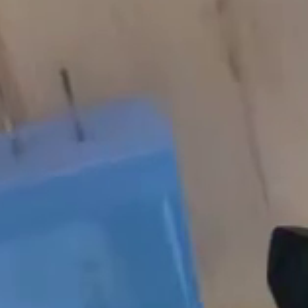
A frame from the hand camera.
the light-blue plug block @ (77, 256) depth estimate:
110 mm
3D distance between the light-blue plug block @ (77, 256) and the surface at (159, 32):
51 mm
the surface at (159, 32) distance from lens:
135 mm
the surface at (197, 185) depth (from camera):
152 mm
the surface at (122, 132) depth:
119 mm
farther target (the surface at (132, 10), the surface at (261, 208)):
the surface at (261, 208)
